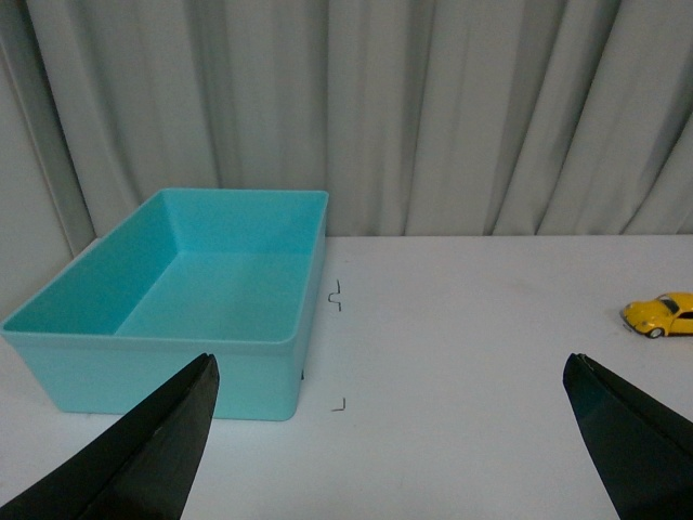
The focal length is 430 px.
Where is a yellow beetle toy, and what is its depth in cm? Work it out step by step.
Position in the image: (662, 314)
Endpoints: (656, 298), (659, 336)
Apparent size = √((659 − 656)² + (336 − 298)²) = 38 px
Real size ≈ 4.3 cm
Distance from the camera = focal length × real size ÷ apparent size = 430 × 4.3 ÷ 38 = 48.7 cm
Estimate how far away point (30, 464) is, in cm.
35.6
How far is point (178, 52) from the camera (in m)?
0.503
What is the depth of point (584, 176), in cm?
61.0
